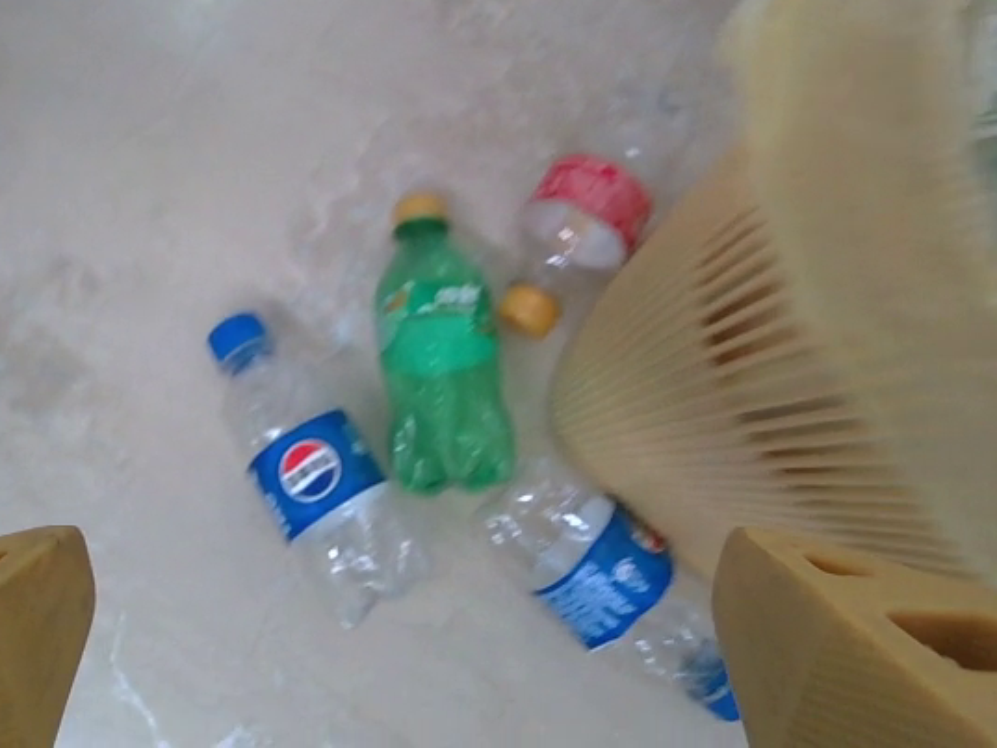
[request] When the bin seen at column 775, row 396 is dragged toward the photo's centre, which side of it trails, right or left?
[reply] Right
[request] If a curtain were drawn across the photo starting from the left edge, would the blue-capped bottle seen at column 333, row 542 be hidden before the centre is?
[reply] Yes
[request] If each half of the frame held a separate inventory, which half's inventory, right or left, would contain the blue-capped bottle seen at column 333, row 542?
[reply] Left
